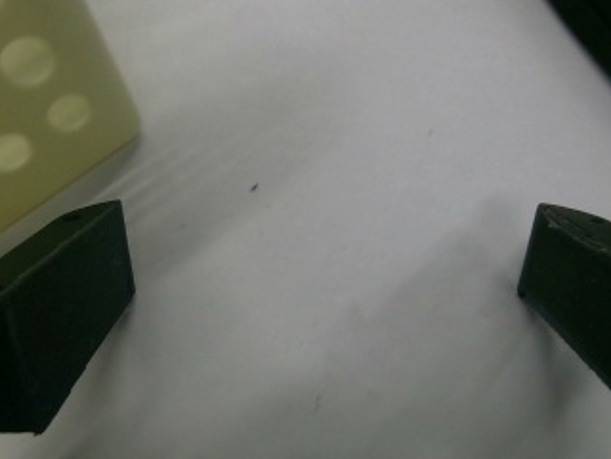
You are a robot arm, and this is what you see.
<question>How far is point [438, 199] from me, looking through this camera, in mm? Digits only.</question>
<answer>106</answer>
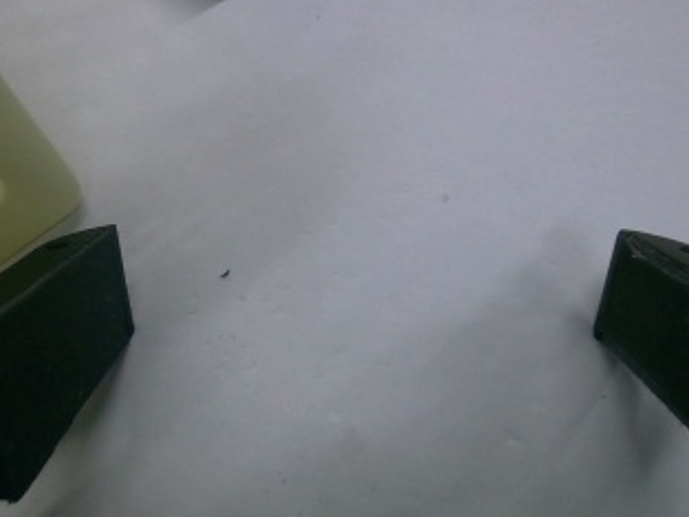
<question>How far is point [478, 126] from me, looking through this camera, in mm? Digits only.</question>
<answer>116</answer>
